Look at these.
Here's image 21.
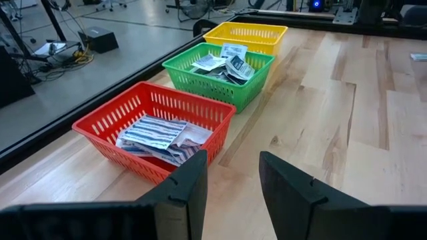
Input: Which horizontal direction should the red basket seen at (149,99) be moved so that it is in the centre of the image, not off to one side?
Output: Right.
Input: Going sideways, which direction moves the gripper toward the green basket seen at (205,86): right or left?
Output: Left.
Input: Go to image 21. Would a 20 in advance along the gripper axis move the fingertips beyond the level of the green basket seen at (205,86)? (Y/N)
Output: Y.
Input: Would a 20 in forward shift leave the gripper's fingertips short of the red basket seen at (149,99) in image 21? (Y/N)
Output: N.
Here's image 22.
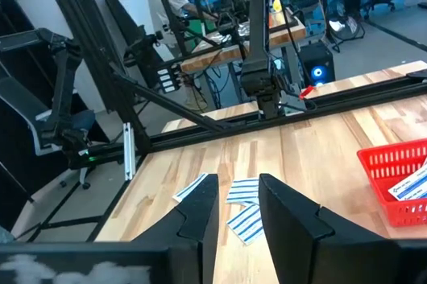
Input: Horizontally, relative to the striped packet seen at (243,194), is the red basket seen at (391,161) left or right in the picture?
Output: Right.
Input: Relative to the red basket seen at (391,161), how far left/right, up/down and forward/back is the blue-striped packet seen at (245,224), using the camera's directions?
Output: 8.5 in left, then 4.1 in down, then 1.2 in forward.
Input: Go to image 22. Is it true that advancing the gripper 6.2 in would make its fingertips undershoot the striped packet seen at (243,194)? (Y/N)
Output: Y.
